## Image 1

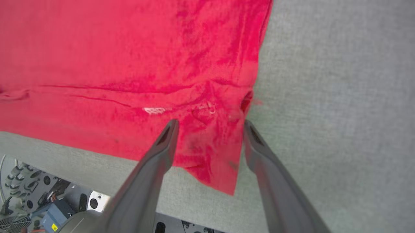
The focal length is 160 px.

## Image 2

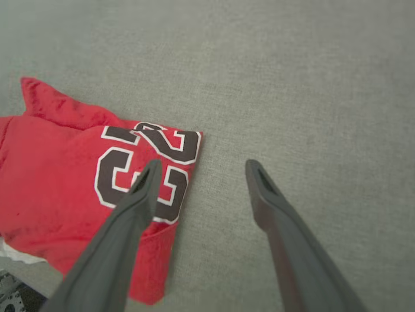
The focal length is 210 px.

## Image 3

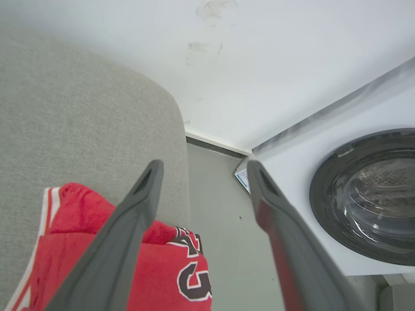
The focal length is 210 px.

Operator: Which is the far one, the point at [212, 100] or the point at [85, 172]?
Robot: point at [212, 100]
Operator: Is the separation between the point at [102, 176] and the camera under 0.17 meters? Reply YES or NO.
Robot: NO
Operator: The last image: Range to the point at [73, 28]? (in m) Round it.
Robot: 0.44
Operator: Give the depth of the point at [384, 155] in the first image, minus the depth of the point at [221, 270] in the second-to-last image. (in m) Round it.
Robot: -0.05
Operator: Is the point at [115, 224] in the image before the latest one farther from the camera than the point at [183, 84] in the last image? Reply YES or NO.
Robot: NO
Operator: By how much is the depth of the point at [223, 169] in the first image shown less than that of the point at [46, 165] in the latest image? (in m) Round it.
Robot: 0.06
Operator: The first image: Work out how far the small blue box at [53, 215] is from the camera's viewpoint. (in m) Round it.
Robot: 0.41
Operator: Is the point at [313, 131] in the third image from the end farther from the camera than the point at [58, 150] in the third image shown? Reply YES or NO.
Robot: NO
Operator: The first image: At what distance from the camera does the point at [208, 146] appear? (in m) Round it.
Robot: 0.14
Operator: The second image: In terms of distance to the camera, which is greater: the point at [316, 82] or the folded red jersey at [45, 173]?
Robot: point at [316, 82]
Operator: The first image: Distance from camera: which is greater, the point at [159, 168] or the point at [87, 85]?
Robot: point at [87, 85]
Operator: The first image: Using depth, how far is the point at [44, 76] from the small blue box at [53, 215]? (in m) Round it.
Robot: 0.47
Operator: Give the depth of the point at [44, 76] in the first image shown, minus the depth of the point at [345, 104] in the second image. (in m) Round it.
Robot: -0.04
